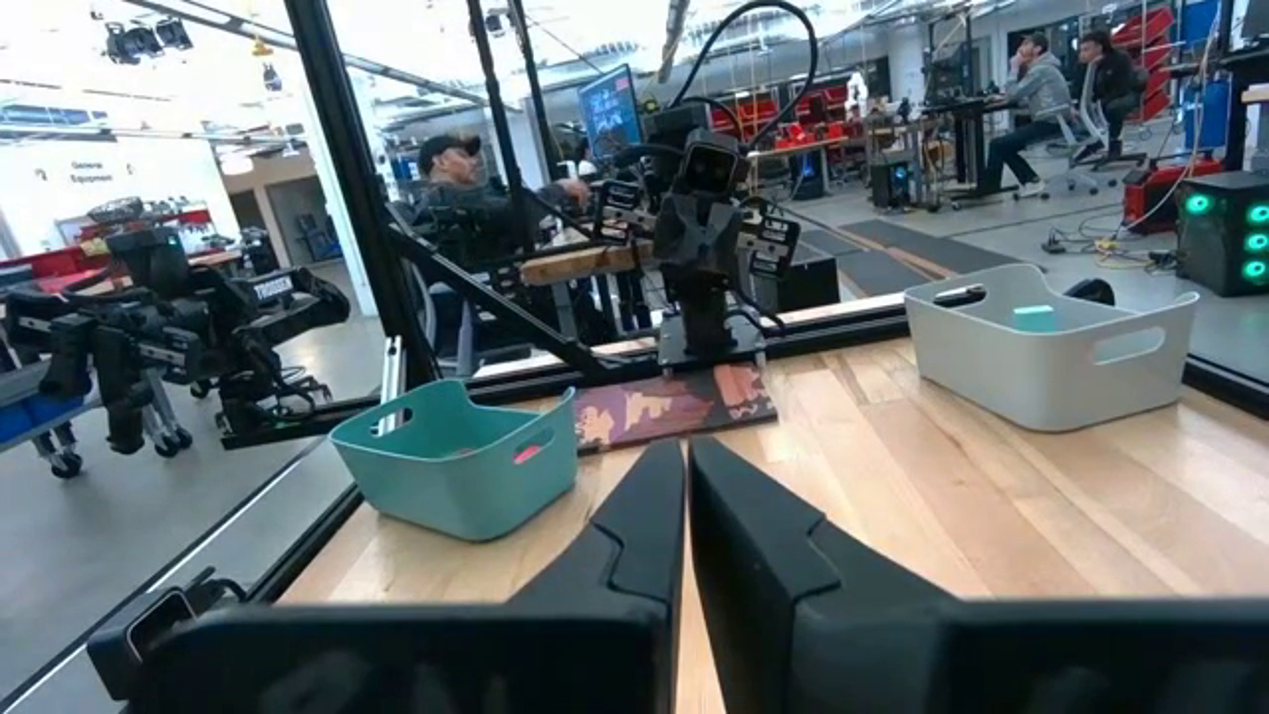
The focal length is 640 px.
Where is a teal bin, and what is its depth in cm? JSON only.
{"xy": [429, 476], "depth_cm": 47.1}
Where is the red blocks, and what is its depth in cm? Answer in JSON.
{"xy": [530, 455], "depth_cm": 49.7}
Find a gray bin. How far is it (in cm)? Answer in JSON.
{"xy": [1073, 367], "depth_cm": 45.1}
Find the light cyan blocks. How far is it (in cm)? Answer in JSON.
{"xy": [1032, 314], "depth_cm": 54.0}
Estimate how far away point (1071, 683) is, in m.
0.034
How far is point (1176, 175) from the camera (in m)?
3.736
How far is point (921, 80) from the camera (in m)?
5.128
